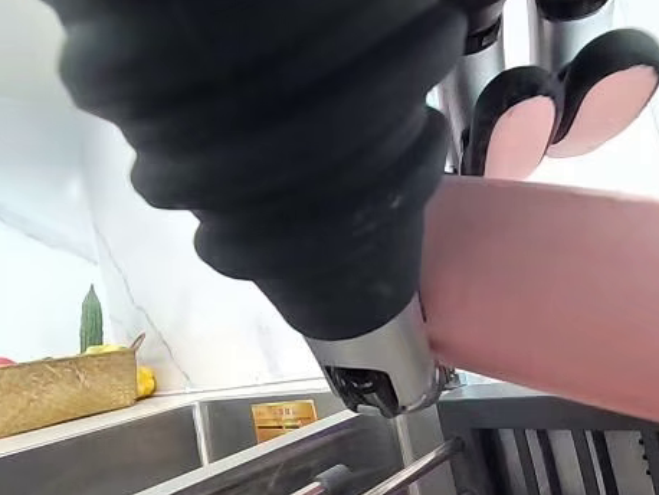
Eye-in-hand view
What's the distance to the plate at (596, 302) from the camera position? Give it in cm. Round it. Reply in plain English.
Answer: From where the picture was taken, the plate at (596, 302) is about 9 centimetres away.
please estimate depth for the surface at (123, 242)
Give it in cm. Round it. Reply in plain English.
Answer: The distance from the camera to the surface at (123, 242) is 74 centimetres.
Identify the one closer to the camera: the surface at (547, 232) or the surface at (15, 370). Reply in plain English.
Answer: Between the surface at (547, 232) and the surface at (15, 370), the one closer to the camera is the surface at (547, 232).
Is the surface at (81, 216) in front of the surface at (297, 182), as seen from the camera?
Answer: no
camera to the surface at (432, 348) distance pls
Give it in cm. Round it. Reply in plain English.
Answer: The range from the camera to the surface at (432, 348) is 10 centimetres.
